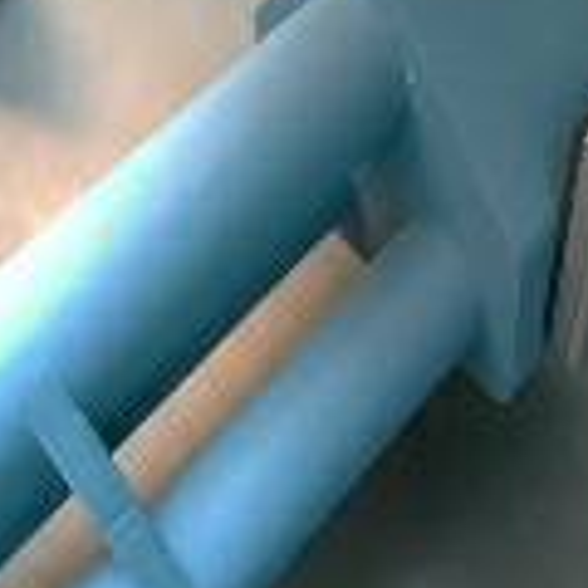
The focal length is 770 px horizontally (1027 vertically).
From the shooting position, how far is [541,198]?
4.70 inches

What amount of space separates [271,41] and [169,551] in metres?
0.060

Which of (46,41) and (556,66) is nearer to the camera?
(556,66)

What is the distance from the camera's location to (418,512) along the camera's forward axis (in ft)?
0.475

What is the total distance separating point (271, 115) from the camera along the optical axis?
116 mm

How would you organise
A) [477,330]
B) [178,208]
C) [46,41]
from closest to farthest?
[178,208], [477,330], [46,41]

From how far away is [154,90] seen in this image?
21.5cm

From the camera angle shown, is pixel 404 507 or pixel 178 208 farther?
pixel 404 507

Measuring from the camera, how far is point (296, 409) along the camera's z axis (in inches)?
4.73

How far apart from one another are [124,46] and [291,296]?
0.287 feet

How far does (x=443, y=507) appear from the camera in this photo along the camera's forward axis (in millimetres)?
144

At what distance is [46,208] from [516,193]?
0.125 m

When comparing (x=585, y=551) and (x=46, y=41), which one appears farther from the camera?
(x=46, y=41)

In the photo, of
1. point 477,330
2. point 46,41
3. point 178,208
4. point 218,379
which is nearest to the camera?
point 178,208

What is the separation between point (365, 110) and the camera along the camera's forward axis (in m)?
0.121

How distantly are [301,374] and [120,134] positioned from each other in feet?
0.345

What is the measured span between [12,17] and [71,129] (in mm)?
47

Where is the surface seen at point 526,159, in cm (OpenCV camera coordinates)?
(3.7, -1.6, 11.9)

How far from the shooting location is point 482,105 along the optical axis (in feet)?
0.385

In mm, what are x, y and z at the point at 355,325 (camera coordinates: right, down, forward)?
(10, 4, 126)

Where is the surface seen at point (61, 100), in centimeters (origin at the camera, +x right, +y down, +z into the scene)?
(-6.2, -3.9, 21.8)

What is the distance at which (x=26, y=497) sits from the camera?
0.106 meters

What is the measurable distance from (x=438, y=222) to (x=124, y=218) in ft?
0.175
